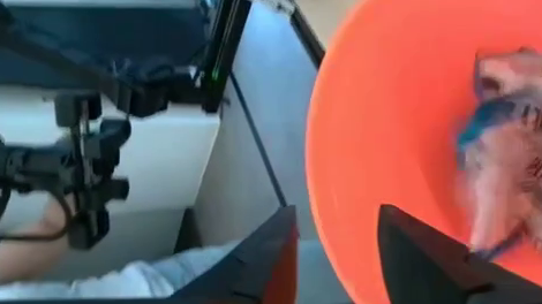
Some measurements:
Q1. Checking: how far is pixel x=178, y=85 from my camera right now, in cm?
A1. 63.1 cm

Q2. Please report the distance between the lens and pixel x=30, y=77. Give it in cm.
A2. 233.2 cm

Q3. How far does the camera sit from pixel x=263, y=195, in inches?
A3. 92.7 in

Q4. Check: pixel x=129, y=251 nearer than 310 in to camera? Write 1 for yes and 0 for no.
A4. 1

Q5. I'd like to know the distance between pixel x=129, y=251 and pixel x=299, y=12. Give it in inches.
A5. 154.9 in

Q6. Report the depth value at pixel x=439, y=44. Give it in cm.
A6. 17.6 cm

